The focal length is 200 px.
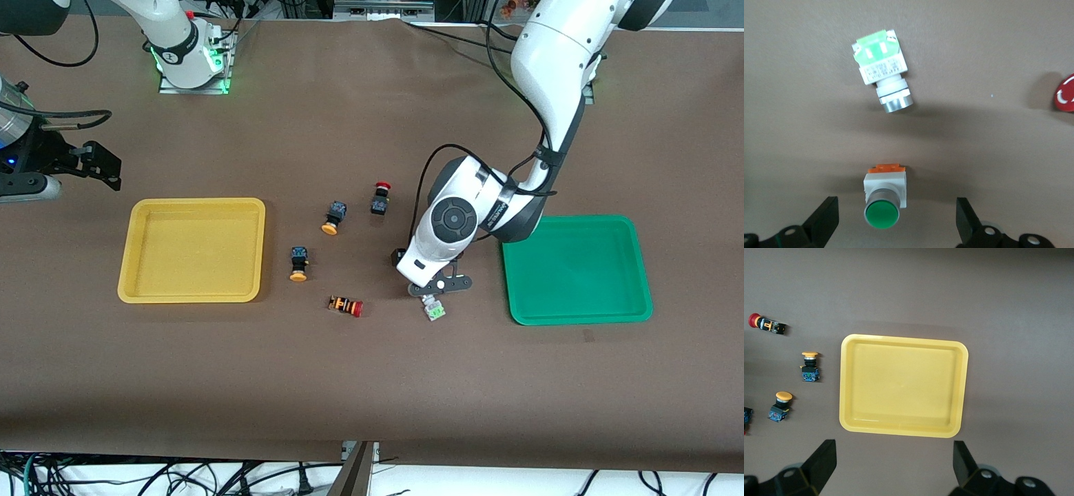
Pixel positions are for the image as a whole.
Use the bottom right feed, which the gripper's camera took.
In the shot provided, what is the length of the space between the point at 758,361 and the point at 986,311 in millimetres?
645

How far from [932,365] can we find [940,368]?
0.023m

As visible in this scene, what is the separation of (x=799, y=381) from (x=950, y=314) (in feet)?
1.506

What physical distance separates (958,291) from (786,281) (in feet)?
1.509

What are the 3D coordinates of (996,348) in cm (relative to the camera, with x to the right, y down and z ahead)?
(23.7, -6.7, 54.7)

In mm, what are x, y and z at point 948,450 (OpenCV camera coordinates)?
(110, 226, 582)

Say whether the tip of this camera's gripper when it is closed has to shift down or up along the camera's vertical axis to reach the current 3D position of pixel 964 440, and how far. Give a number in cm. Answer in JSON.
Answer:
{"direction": "down", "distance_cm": 13.5}

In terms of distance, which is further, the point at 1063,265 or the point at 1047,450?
the point at 1047,450

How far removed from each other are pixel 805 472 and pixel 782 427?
57.0 centimetres

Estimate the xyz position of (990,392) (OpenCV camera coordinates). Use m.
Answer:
(0.225, 0.055, 0.561)

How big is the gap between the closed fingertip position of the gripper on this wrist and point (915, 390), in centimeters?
40.0

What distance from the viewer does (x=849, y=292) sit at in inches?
20.88

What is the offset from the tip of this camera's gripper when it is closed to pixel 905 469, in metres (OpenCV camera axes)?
(-0.003, 0.226, 0.426)

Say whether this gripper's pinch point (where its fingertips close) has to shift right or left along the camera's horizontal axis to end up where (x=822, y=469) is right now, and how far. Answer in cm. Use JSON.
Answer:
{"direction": "left", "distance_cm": 4.5}

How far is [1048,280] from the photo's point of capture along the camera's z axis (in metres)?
0.525

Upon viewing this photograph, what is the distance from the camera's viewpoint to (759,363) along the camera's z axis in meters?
0.553

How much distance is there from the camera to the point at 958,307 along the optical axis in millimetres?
534

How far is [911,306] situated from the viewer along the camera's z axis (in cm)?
53.4

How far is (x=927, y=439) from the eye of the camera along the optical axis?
1.897 ft

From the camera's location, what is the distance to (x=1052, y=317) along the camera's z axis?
53.6cm

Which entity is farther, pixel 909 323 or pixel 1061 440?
pixel 1061 440

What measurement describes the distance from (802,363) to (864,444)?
28.9cm

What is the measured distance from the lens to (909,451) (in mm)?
583

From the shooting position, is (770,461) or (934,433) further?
(770,461)

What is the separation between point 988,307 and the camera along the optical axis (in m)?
0.534
